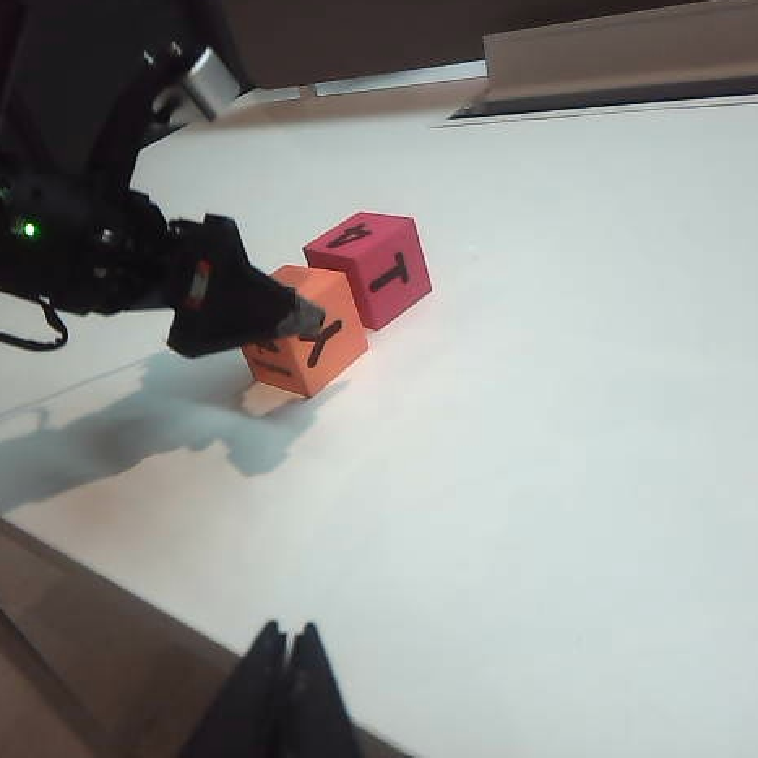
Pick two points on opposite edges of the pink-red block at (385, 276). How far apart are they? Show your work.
Real size ~ 6.7 cm
Endpoints: (345, 221), (408, 307)
Size in pixels = sqrt((408 - 345)**2 + (307 - 221)**2) = 107 px
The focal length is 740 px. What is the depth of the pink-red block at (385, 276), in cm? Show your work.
Distance = focal length * real size / size in pixels = 740 * 6.7 / 107 = 46.3 cm
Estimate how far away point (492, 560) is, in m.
0.27
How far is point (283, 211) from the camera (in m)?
0.67
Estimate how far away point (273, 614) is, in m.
0.28
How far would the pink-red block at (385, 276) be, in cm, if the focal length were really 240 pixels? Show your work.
Distance = focal length * real size / size in pixels = 240 * 6.7 / 107 = 15.0 cm
